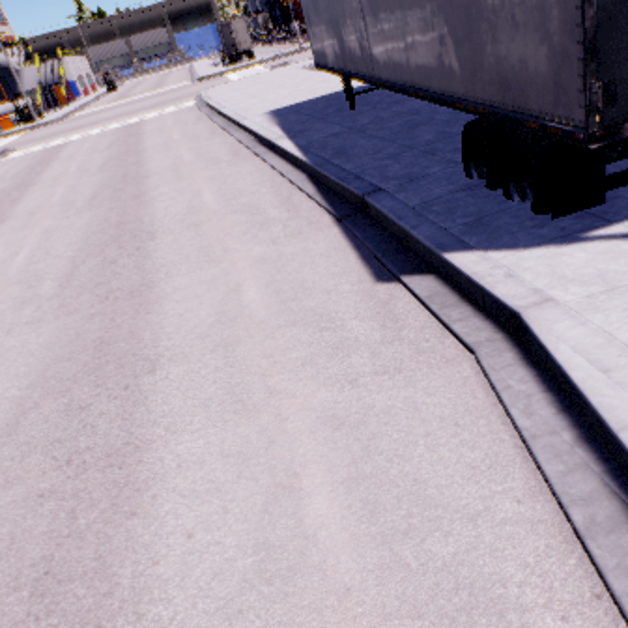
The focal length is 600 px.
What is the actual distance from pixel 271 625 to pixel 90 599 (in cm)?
125

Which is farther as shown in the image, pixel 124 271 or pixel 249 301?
pixel 124 271

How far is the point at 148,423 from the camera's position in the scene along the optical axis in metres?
5.23

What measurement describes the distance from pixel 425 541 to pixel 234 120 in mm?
19433

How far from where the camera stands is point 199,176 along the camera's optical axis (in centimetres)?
1494

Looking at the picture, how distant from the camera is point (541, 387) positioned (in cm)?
406

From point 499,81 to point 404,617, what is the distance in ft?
18.4

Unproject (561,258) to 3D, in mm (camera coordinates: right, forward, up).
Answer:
(2238, 5325, 477)

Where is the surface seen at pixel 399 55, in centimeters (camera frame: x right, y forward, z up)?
(138, 991, 403)

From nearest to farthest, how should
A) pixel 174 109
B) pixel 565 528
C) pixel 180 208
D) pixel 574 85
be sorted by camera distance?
pixel 565 528, pixel 574 85, pixel 180 208, pixel 174 109

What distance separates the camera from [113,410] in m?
5.62

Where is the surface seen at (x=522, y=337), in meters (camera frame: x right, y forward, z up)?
(1.67, 4.68, -0.20)

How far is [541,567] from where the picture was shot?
9.35ft

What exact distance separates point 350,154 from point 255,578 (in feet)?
30.7

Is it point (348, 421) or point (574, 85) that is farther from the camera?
point (574, 85)

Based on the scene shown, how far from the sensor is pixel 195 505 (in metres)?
4.06

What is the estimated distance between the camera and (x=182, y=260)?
924cm

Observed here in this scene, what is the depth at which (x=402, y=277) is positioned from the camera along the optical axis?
20.9ft

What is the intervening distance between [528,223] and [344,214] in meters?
3.25

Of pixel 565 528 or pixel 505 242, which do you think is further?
pixel 505 242

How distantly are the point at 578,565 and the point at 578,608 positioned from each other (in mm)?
251

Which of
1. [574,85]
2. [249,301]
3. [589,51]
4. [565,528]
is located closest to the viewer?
[565,528]

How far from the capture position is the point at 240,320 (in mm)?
6688
